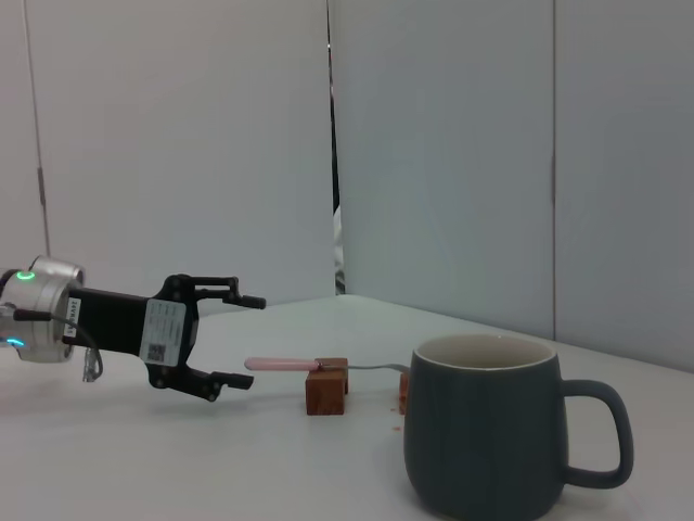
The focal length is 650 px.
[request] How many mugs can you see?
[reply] One
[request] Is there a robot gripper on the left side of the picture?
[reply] Yes
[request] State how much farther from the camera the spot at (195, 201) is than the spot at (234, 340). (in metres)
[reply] 0.135
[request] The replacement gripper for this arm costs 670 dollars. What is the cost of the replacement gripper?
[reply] 670 dollars
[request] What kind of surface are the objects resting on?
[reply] A smooth white tabletop
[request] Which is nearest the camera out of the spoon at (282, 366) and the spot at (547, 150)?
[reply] spoon at (282, 366)
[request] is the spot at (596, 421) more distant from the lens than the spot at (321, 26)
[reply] No.
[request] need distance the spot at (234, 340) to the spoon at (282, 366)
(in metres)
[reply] 0.245
